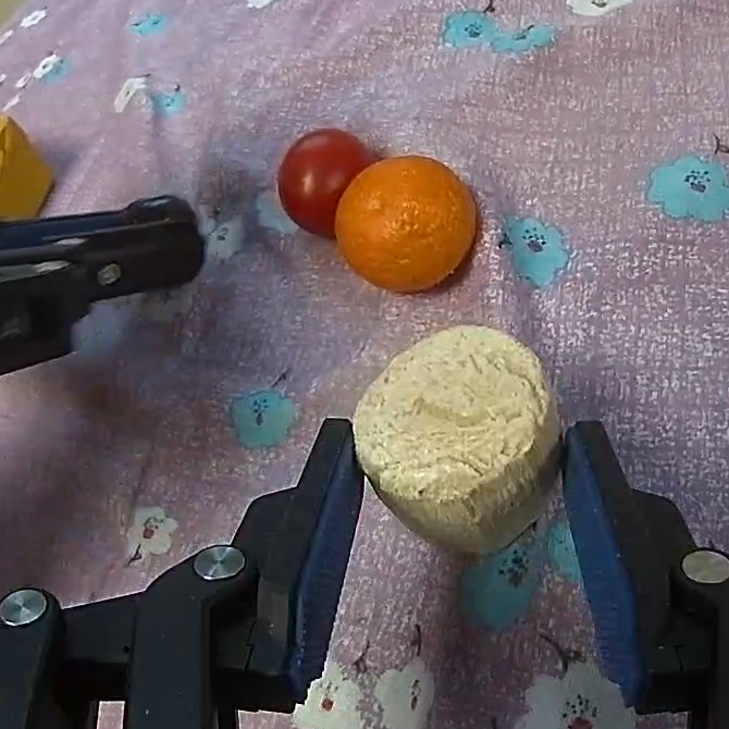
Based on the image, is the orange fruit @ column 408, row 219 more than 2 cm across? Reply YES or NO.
YES
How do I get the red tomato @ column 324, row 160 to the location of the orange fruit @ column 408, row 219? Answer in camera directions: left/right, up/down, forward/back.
right 2.5 cm, down 1.8 cm and back 2.4 cm
